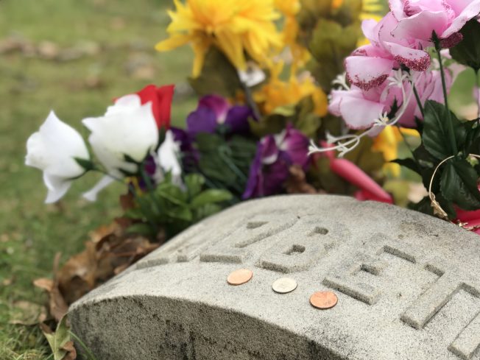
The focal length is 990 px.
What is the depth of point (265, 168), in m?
1.058
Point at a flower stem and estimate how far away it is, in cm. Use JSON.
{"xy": [447, 107], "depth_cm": 75.0}
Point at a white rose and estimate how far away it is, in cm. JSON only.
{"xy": [121, 138], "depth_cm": 91.3}
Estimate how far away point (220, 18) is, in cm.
100.1
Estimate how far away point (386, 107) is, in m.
0.789
